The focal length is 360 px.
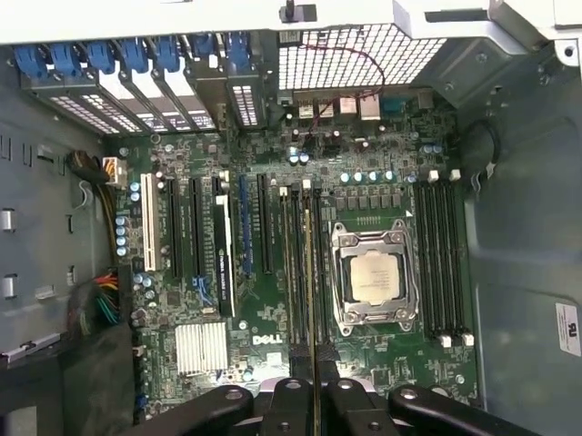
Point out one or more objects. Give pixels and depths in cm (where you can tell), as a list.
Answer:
- ram [309, 273]
- socket [375, 277]: 32.6 cm

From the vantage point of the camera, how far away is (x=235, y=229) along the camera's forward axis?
26.9 centimetres

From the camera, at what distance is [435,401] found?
0.103 meters

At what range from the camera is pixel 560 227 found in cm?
22.5

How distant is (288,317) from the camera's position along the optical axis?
327mm

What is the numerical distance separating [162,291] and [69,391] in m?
0.120

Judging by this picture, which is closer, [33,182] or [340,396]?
[340,396]

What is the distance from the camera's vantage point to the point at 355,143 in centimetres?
33.8

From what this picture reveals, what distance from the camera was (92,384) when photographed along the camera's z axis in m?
0.237

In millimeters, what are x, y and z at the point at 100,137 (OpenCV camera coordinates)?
(-170, -76, 319)

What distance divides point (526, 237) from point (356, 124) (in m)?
0.168

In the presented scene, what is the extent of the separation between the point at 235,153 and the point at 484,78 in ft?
0.619

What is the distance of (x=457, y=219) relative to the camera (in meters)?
0.337

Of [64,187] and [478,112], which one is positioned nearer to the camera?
[64,187]

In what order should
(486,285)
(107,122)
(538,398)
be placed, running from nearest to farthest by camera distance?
(538,398), (107,122), (486,285)

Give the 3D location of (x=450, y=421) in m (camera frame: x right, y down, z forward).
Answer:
(0.043, 0.054, 0.095)

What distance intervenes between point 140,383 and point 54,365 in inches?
5.16

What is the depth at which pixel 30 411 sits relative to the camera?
19.4 centimetres
